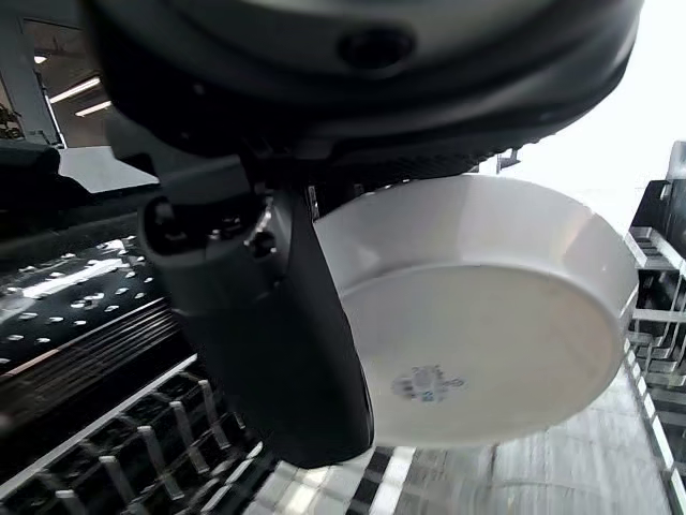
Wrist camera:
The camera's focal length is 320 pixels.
Guess how far the point at <213, 232> is from the lens. A rough figure will do.
0.06 meters

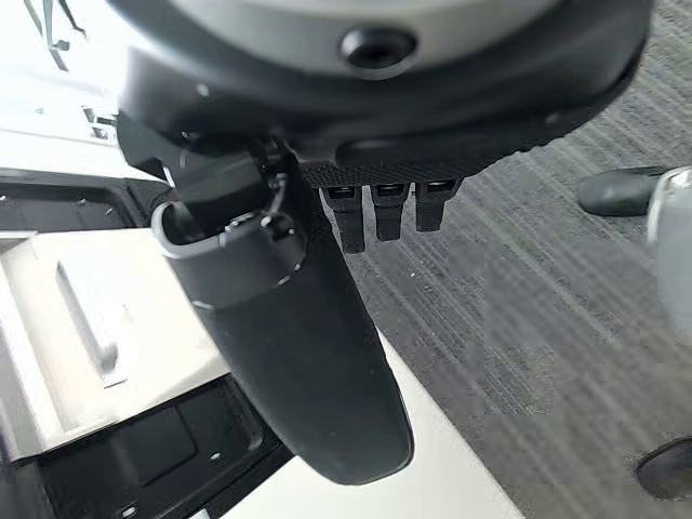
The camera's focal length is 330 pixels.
Guess how far the point at <144, 402> is from the lens. A rough figure will do.
0.40 meters

